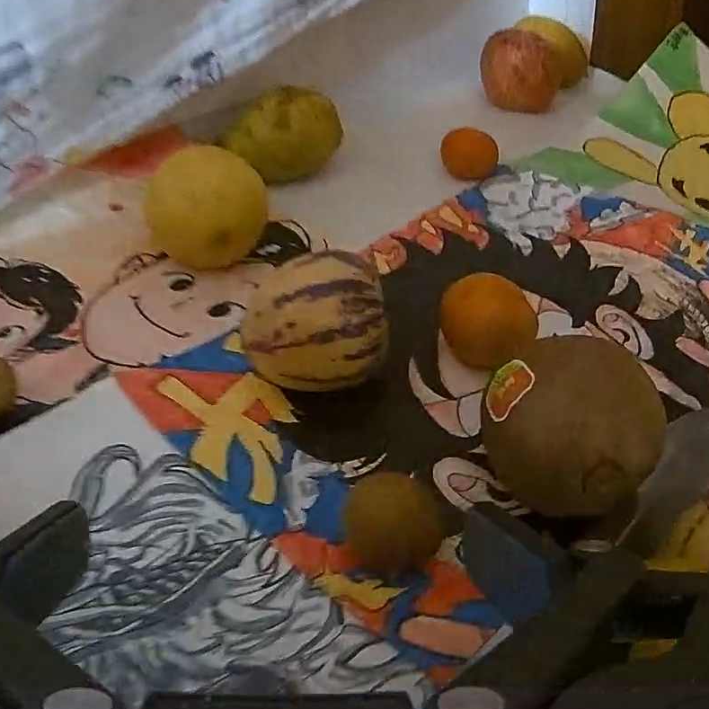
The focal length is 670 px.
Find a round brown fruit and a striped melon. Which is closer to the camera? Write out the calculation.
Round brown fruit: pixel (391, 515), depth ≈ 17.9 cm
Striped melon: pixel (315, 324), depth ≈ 21.3 cm
Compare the depths: 17.9 < 21.3
Closer to the camera: round brown fruit
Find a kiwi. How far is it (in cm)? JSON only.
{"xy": [575, 438], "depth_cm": 16.8}
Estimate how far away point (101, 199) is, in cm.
34.6
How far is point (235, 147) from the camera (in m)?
0.35
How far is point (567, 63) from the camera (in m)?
0.45
